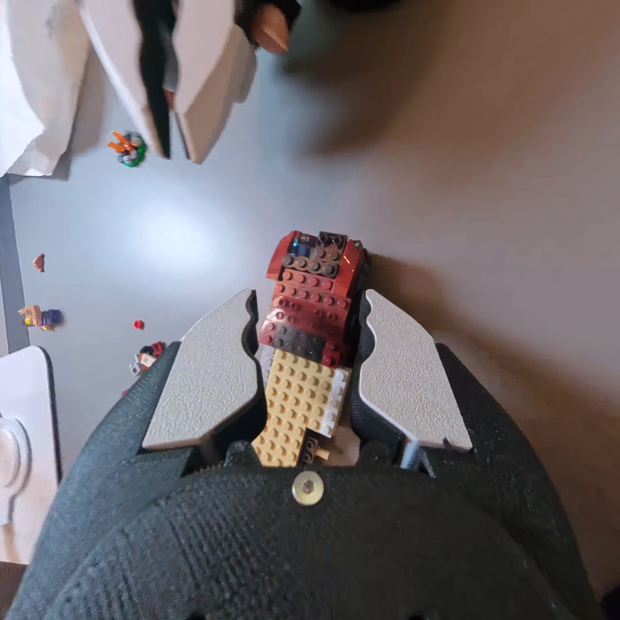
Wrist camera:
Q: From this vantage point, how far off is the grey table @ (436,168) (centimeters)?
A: 15.3 centimeters
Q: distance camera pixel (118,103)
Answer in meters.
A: 0.262 meters
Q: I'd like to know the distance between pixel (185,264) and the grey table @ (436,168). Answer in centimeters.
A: 19.8 centimeters
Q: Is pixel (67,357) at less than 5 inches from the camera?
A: no
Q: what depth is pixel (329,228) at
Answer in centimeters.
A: 17.6 centimeters
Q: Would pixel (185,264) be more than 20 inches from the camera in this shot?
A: no
